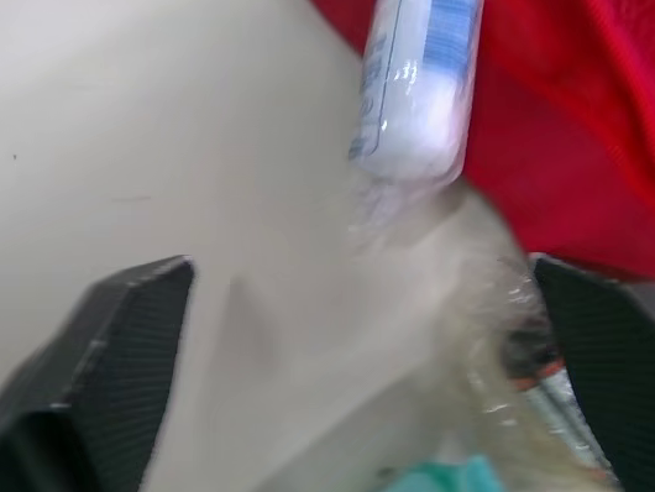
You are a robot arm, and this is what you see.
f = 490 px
<question>does the surface at <464, 475> sit closer to the lens than the surface at <494, 200> does</question>
<answer>yes</answer>
<question>Please verify whether the lens is less than 63 mm from the surface at <281, 17>.</question>
<answer>no</answer>
<question>How far into the scene is the surface at <551, 43>, counting from the camera?</question>
<answer>136 mm</answer>
<question>Work out how far the surface at <478, 190> is from the camera's viewpoint.</question>
<answer>139 mm</answer>
<question>What's the z-distance of the surface at <315, 204> from the camera?</question>
<answer>131 mm</answer>
<question>How far does the camera sit from the surface at <312, 92>?</question>
<answer>137 mm</answer>
<question>How much distance lies between the surface at <312, 92> and the surface at <464, 475>, point to point?</question>
<answer>106 mm</answer>
<question>What is the Euclidean distance between the surface at <551, 43> and the surface at <281, 17>?</question>
<answer>78 mm</answer>
